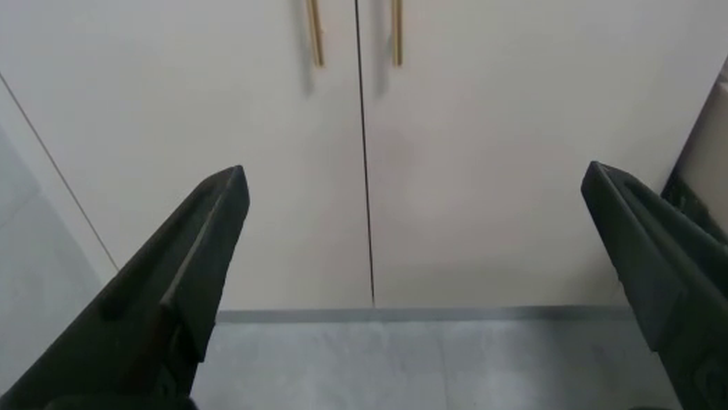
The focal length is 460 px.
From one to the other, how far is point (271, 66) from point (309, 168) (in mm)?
143

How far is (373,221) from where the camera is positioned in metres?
0.644

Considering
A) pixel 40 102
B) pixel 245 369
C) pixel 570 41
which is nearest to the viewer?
pixel 570 41

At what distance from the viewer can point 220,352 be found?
85.8 cm

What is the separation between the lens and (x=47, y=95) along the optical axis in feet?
1.707

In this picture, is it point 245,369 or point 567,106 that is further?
point 245,369

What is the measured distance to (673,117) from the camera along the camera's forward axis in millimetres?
522

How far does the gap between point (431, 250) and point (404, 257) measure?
4.2cm

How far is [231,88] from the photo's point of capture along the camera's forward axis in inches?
20.08

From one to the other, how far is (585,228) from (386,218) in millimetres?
289

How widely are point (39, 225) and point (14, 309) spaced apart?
0.108 meters

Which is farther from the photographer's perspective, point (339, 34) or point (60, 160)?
point (60, 160)

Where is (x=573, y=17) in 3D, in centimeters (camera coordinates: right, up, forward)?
(21.4, 19.2, 44.8)

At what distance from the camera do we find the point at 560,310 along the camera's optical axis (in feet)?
2.821

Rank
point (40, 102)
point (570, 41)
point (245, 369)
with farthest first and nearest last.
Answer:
point (245, 369), point (40, 102), point (570, 41)

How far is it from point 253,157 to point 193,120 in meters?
0.082

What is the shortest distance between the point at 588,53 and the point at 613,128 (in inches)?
4.39

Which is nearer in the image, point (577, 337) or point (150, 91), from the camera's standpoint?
point (150, 91)

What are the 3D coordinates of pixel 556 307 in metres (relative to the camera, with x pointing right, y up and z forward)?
(0.373, -0.199, 0.860)

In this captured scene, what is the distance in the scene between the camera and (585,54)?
47.4 cm

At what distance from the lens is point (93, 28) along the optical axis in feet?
1.538

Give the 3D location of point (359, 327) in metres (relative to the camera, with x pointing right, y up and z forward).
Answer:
(-0.009, -0.238, 0.886)

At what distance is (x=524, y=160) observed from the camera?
56.8 cm
